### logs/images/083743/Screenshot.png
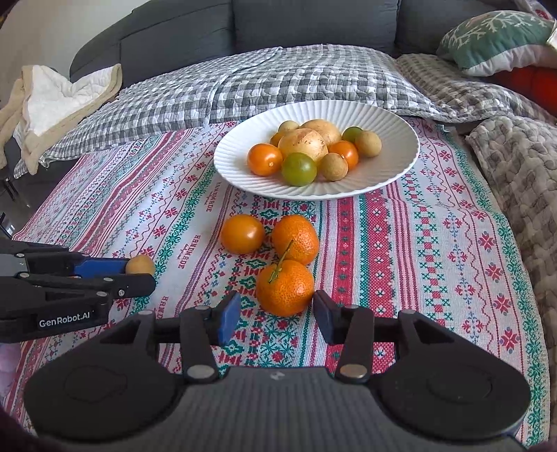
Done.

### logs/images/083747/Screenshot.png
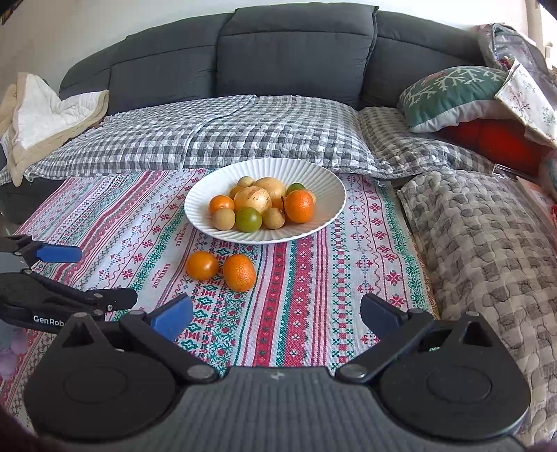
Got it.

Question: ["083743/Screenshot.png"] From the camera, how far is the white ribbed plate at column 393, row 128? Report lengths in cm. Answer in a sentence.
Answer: The estimated depth of the white ribbed plate at column 393, row 128 from the camera is 24.8 cm.

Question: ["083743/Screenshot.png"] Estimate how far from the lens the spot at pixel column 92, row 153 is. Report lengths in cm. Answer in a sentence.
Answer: The spot at pixel column 92, row 153 is at a depth of 49.3 cm.

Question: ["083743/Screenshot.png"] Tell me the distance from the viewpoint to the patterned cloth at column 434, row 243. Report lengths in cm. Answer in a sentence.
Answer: By my estimate, the patterned cloth at column 434, row 243 is 17.9 cm from the camera.

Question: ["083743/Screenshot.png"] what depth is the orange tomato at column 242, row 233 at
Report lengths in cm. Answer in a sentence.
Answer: The distance from the camera to the orange tomato at column 242, row 233 comes out to 20.1 cm.

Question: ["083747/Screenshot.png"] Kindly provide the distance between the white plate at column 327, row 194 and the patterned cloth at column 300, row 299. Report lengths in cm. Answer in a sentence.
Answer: The real-world distance between the white plate at column 327, row 194 and the patterned cloth at column 300, row 299 is approximately 15.6 cm.

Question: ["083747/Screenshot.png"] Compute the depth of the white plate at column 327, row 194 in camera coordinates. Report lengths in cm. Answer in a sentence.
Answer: The picture puts the white plate at column 327, row 194 at a depth of 34.1 cm.

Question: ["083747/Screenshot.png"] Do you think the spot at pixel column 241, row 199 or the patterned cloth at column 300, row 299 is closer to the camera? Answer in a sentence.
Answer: Checking the spot at pixel column 241, row 199 against the patterned cloth at column 300, row 299, the one with less depth is the patterned cloth at column 300, row 299.

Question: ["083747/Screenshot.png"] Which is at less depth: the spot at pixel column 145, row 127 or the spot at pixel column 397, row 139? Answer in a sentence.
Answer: In the depth comparison of the spot at pixel column 145, row 127 and the spot at pixel column 397, row 139, the closer one is the spot at pixel column 397, row 139.

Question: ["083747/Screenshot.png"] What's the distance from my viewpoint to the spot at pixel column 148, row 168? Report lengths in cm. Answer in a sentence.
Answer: The spot at pixel column 148, row 168 is at a depth of 49.3 cm.

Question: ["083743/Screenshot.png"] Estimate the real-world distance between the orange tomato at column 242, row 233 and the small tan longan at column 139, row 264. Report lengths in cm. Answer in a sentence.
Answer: The segment joining the orange tomato at column 242, row 233 and the small tan longan at column 139, row 264 has a length of 9.0 cm.

